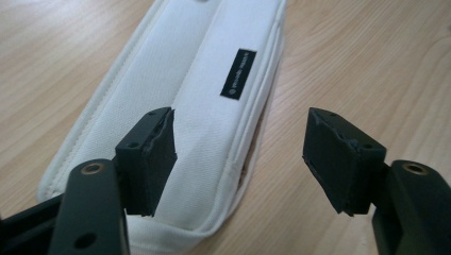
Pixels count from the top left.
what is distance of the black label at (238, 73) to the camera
20 centimetres

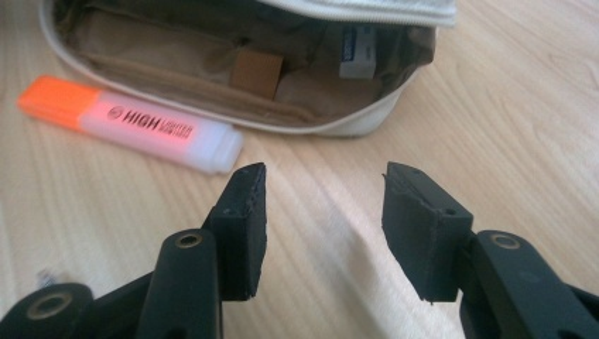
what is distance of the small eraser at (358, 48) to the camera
16 centimetres

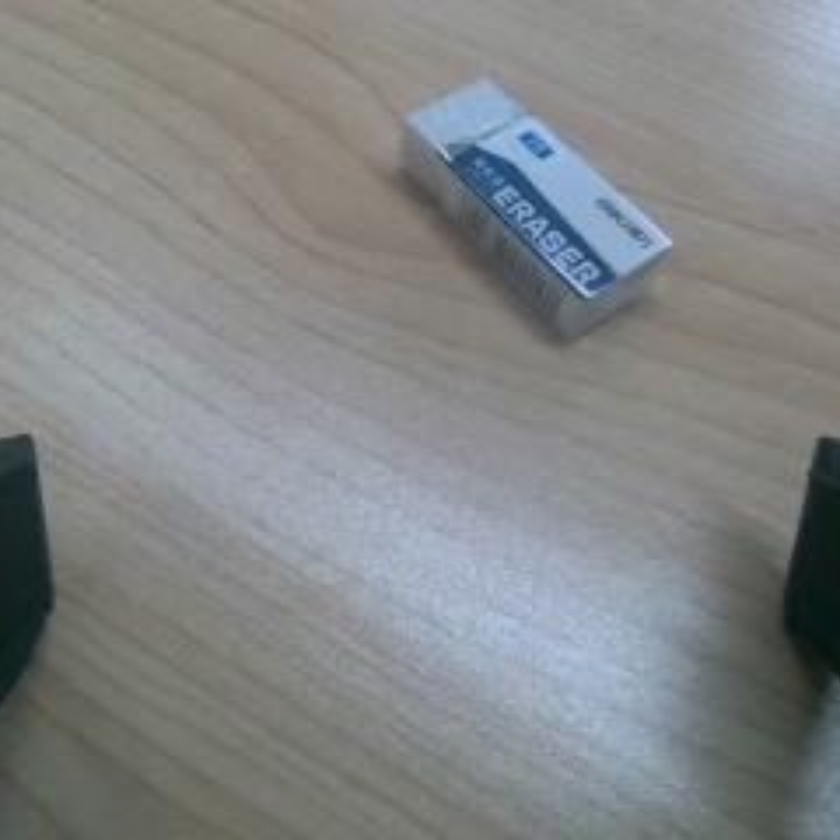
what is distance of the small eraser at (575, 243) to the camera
11 centimetres

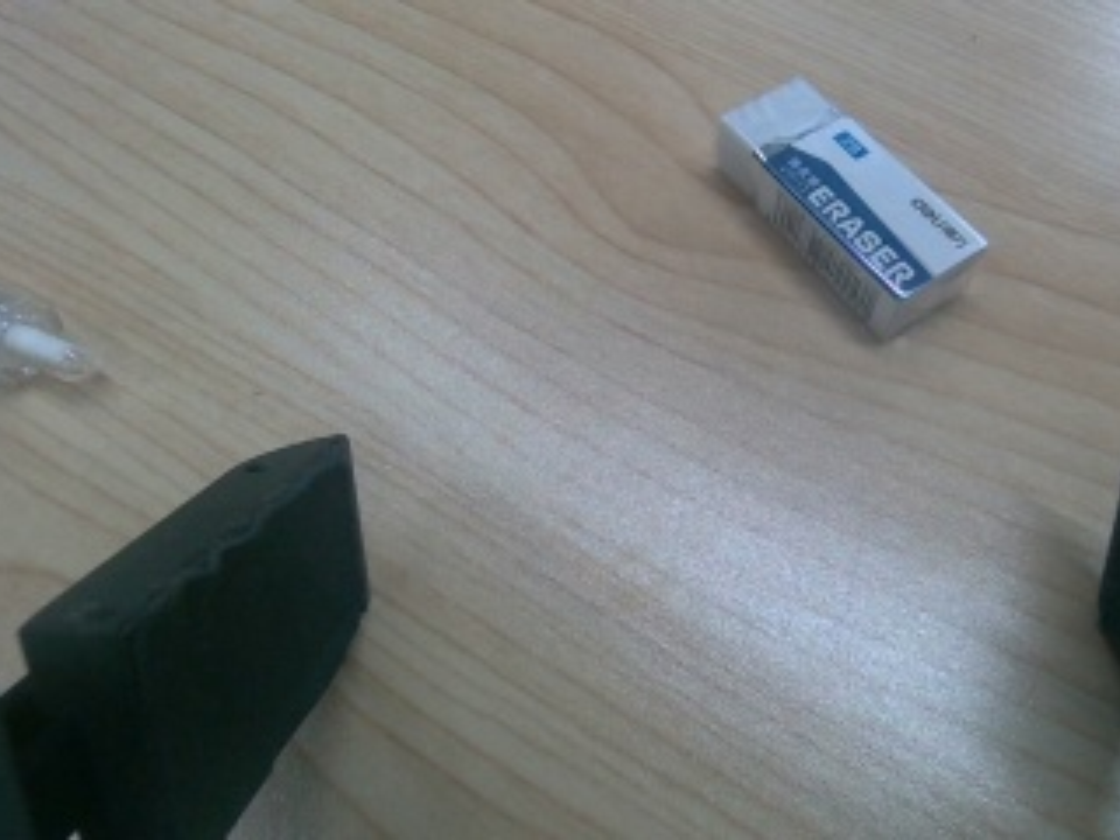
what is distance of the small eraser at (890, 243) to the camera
11 centimetres

